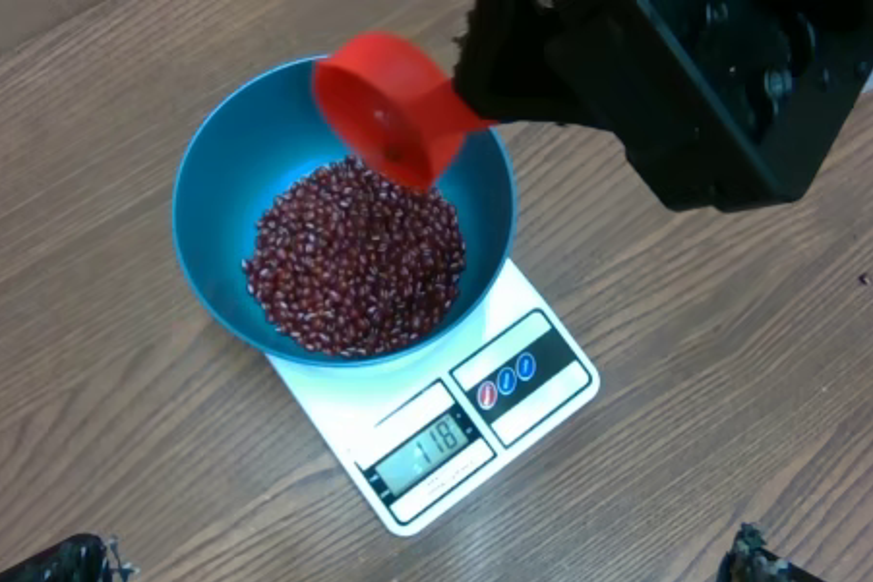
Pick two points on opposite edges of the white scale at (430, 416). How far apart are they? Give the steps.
Actual span ≈ 15.0 cm
Edge pixels: (335, 451), (547, 305)
Span in the image = √((547 − 335)² + (451 − 305)²) = 257 px
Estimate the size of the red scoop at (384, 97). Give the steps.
Actual span ≈ 5.8 cm
Edge pixels: (338, 50), (450, 163)
Span in the image = √((450 − 338)² + (163 − 50)²) = 159 px
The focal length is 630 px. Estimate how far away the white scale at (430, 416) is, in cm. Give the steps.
Depth = focal length × actual span / span in the image = 630 × 15.0 / 257 = 36.8 cm
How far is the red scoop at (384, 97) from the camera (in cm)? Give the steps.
Depth = focal length × actual span / span in the image = 630 × 5.8 / 159 = 23.0 cm
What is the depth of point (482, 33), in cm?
16.2
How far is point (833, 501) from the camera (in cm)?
36.8
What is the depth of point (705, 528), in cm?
36.4
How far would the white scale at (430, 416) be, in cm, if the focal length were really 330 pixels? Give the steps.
Depth = focal length × actual span / span in the image = 330 × 15.0 / 257 = 19.3 cm
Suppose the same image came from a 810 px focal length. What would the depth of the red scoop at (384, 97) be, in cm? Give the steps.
Depth = focal length × actual span / span in the image = 810 × 5.8 / 159 = 29.5 cm
